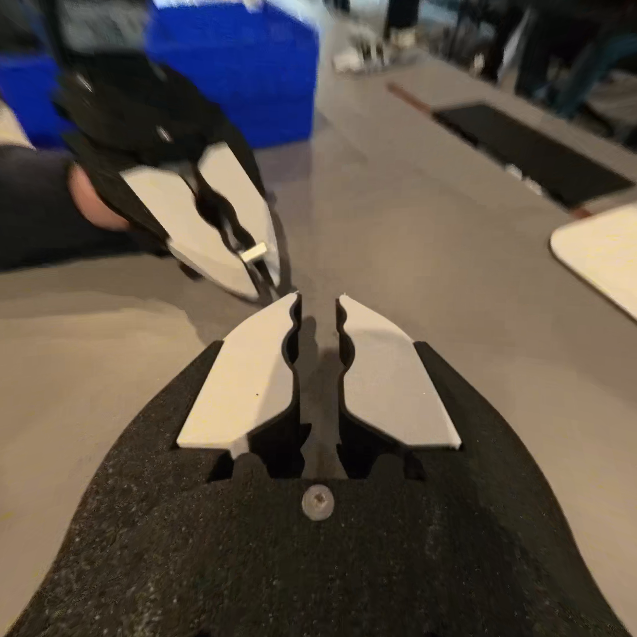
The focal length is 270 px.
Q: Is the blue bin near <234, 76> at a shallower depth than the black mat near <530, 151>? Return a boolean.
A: True
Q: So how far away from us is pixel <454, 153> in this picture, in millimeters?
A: Roughly 333mm.
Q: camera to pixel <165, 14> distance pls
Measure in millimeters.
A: Roughly 341mm.
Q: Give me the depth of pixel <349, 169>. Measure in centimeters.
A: Roughly 31.2cm.
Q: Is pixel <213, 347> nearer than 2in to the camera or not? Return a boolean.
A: False
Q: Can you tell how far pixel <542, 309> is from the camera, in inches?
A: Roughly 8.0in.
